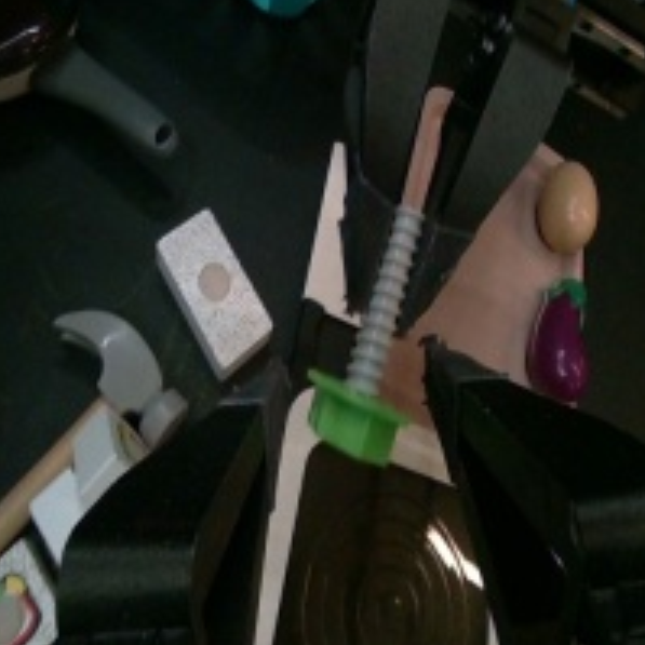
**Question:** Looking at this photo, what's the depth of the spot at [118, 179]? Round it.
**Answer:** 33 cm

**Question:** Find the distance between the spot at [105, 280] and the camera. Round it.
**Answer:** 31 cm

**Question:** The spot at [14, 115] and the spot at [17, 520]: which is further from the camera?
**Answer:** the spot at [14, 115]

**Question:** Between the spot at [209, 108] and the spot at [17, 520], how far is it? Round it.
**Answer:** 23 cm

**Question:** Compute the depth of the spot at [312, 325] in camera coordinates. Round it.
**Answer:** 33 cm

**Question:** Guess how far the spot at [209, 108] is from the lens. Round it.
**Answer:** 36 cm

